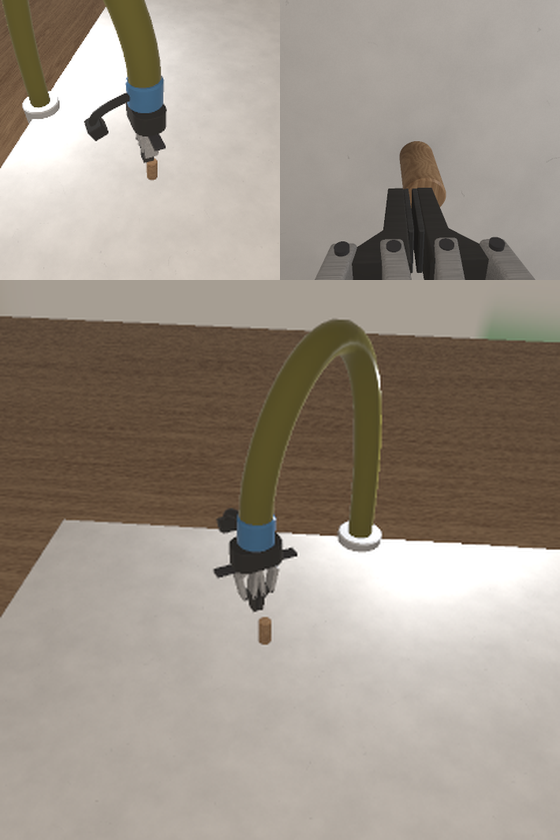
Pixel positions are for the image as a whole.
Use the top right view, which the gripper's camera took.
The camera is separated from the cylinder @ column 420, row 170 by 0.157 metres.
The estimated depth of the spot at column 556, row 21 from the camera is 0.171 metres.
Measured point to point, the spot at column 319, row 84 and the cylinder @ column 420, row 170 are 0.075 metres apart.
Measured from the camera, the spot at column 470, row 38 is 0.169 metres away.
Along the camera's viewing axis, the spot at column 397, row 107 is 0.180 metres out.
The spot at column 313, row 127 sits 0.179 metres from the camera.
